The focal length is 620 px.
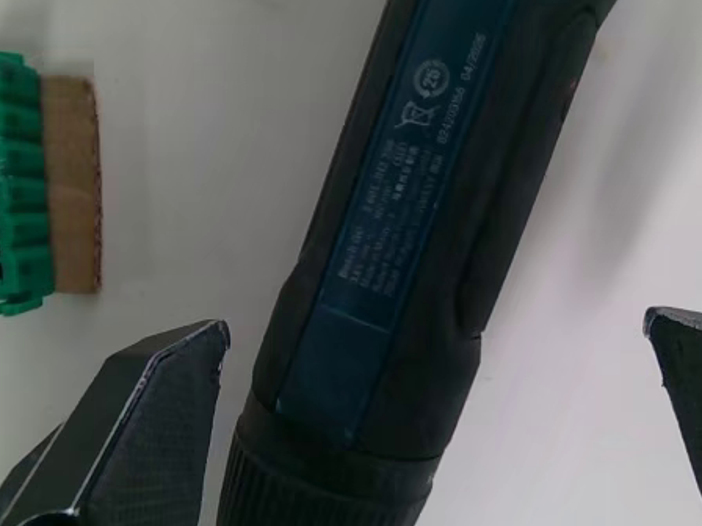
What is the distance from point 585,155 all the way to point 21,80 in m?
0.108

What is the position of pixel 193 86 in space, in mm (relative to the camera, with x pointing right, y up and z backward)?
(-31, 34, -124)

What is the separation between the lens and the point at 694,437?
85 millimetres

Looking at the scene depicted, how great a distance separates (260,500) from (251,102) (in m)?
0.074

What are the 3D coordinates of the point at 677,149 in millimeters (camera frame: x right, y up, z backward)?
(63, 22, -115)

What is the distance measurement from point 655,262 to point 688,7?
4.8cm

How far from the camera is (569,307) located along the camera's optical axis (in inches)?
4.62

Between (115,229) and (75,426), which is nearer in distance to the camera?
(75,426)

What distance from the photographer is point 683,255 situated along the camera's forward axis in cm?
11.6

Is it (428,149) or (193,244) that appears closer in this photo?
(428,149)

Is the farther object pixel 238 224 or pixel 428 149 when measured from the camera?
pixel 238 224

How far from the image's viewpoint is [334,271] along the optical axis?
95 mm

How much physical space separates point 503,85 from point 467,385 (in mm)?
47

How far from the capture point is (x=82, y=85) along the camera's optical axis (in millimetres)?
125

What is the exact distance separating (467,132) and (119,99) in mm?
73

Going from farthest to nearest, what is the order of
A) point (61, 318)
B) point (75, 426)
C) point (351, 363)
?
point (61, 318) > point (351, 363) > point (75, 426)

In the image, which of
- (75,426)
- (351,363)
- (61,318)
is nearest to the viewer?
(75,426)

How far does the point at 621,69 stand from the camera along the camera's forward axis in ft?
0.373

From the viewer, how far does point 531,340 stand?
11.7 cm

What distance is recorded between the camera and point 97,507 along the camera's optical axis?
0.201 feet

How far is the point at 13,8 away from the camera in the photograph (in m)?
0.126

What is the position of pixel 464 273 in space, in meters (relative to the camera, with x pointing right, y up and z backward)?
(0.017, -0.002, -0.092)

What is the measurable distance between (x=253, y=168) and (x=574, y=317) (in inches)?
2.74
